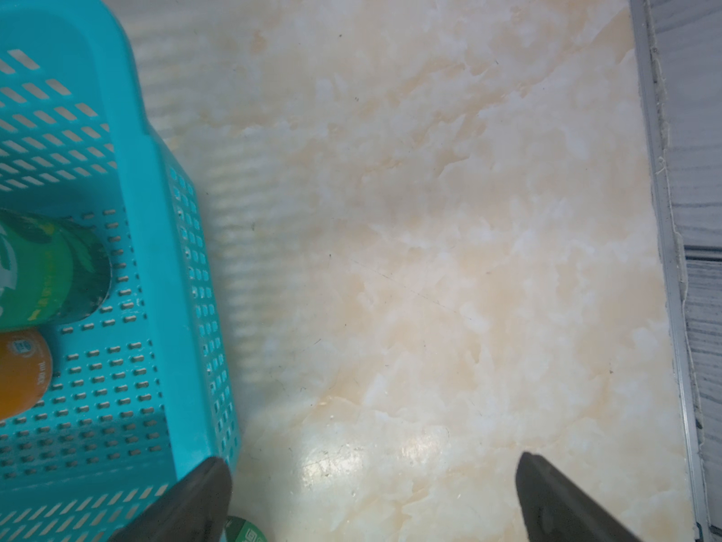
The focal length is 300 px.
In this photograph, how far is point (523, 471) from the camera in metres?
0.086

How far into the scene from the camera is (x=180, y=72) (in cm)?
22.6

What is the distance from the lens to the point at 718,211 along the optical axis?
0.725ft

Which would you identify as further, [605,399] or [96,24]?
[605,399]

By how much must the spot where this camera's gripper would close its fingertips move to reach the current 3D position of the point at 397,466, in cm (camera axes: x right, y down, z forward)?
(2.3, 8.1, 12.6)

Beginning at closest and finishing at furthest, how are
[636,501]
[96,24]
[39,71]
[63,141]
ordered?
1. [96,24]
2. [39,71]
3. [63,141]
4. [636,501]

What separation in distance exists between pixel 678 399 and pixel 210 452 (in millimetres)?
313

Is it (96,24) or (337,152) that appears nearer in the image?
(96,24)

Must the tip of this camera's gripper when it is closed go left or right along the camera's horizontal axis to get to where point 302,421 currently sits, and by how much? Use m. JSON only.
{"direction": "left", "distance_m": 0.047}

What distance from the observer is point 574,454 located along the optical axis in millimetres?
213

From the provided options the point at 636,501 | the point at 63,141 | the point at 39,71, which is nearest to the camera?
the point at 39,71

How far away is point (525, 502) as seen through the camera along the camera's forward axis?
0.084 m

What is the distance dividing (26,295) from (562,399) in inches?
13.20

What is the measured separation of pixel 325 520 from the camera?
0.721ft

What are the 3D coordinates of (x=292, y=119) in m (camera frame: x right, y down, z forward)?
(-0.048, -0.100, 0.223)

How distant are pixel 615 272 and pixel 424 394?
16.3 centimetres

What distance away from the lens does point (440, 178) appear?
8.61 inches

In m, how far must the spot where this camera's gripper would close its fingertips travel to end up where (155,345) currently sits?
0.092

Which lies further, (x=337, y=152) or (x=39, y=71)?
(x=337, y=152)

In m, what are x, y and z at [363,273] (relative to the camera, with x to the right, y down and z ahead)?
(0.002, 0.002, 0.220)

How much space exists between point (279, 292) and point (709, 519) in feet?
1.436

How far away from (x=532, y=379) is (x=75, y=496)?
0.336m

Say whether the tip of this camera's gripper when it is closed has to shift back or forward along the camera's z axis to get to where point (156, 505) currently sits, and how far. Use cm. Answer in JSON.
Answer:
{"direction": "back", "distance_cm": 2.4}

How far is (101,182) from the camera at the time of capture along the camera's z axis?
21.9cm

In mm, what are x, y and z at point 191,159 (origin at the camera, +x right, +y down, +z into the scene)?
(-119, -73, 225)

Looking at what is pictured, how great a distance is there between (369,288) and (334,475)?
0.131 metres

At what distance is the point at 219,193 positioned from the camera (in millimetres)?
224
